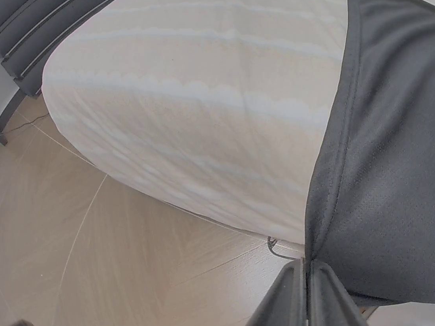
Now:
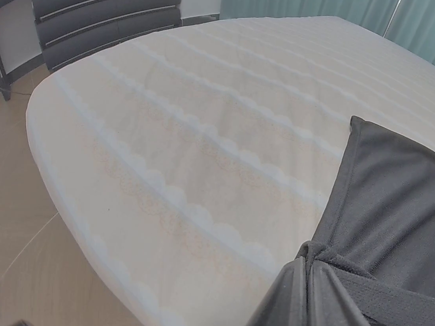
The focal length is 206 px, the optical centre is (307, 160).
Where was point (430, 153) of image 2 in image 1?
[418, 0]
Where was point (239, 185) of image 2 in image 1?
[277, 21]
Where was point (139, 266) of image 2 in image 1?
[215, 75]
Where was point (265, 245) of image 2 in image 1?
[314, 42]
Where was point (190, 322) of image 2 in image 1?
[274, 92]
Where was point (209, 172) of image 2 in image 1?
[249, 19]
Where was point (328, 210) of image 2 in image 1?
[351, 25]
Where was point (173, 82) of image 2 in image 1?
out of view
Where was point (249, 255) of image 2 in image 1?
[304, 48]
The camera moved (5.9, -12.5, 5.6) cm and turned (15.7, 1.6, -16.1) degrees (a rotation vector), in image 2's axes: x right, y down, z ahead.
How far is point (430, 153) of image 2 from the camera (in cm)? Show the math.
Same point in image 1: (418, 0)
Lens distortion: too large to triangulate
Depth by eye ≈ 29.5 cm
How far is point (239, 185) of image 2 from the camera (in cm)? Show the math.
Same point in image 1: (277, 21)
Lens distortion: too large to triangulate
Depth by eye ≈ 18.5 cm
